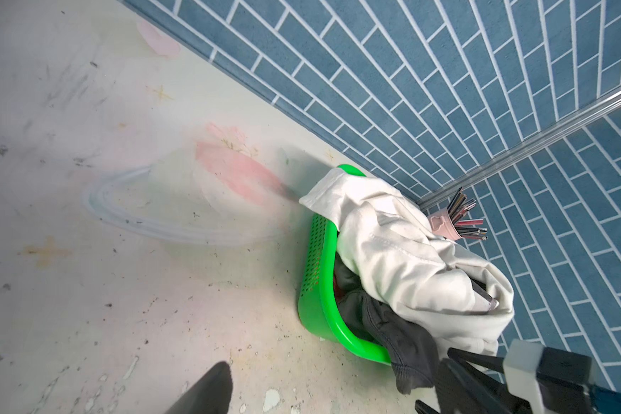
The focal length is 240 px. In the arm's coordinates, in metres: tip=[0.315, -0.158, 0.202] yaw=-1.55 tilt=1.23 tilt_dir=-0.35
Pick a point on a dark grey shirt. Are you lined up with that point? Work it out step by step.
Dark grey shirt: pixel (402, 343)
Going straight down, the gripper lands at: (169, 395)
Error right in the picture ≈ 0.185 m
Error up in the picture ≈ 0.045 m
Picture right, in the arm's axes = (cos(yaw), sin(yaw)) = (cos(-1.55), sin(-1.55)) = (0.021, -1.000)
Picture up, in the arm's axes = (-sin(yaw), cos(yaw)) = (1.000, 0.021)
Move = error right × picture right + error up × picture up = 0.185 × (0.021, -1.000) + 0.045 × (1.000, 0.021) = (0.049, -0.184) m
Target = tip + move = (0.315, -0.158) + (0.049, -0.184) = (0.364, -0.342) m
Length of the move = √(0.049² + (-0.184)²) = 0.190 m
Lined up (within 0.02 m)? 0.190 ≥ 0.02, so no
